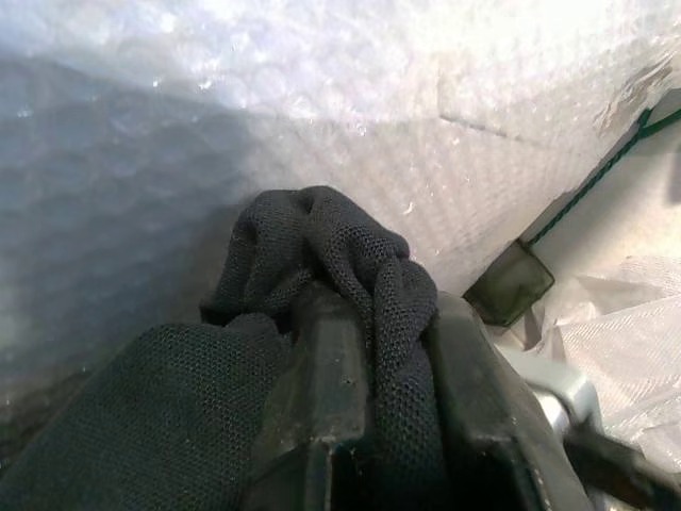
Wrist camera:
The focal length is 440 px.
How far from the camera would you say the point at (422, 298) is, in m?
The depth is 0.074 meters.

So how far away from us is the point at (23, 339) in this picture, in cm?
I'd estimate 11.0 centimeters.

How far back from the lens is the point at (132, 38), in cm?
7.3 centimeters from the camera.

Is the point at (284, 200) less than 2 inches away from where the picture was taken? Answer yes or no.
no

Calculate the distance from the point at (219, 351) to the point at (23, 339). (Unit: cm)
My estimate is 6.3 centimeters.

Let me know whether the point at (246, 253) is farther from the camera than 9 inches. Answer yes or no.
no

